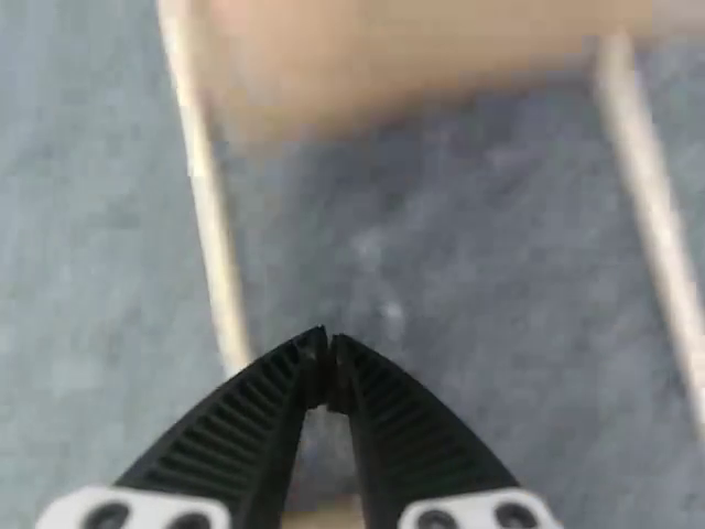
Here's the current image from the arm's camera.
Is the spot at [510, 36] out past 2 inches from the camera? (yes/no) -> yes
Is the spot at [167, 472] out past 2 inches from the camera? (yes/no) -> yes
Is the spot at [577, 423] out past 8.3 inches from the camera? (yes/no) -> no
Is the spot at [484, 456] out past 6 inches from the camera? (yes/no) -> no
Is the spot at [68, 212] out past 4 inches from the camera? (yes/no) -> yes
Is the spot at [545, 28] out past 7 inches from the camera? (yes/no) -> no
